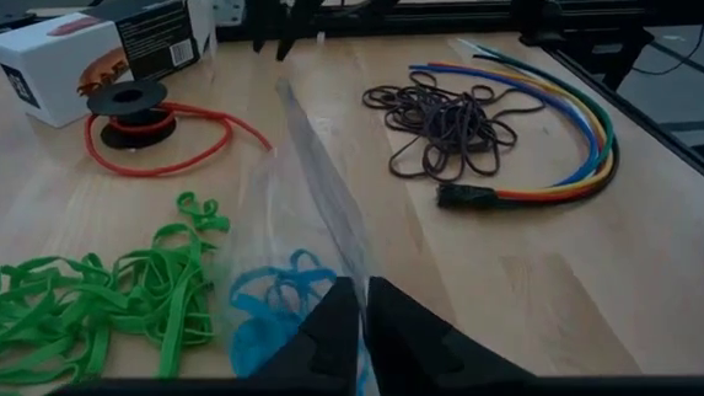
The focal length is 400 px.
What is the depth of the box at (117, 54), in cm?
43.1
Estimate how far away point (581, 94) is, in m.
0.41
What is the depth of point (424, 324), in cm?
7.7
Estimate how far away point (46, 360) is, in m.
0.20
